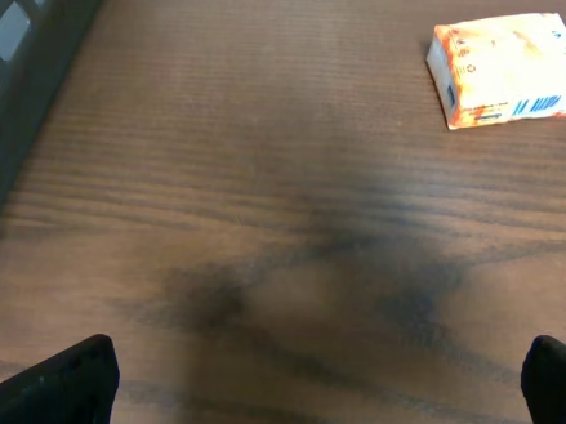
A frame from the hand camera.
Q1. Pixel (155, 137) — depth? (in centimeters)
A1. About 23.2 cm

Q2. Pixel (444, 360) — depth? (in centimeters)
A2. About 17.4 cm

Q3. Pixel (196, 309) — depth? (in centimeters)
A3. About 19.2 cm

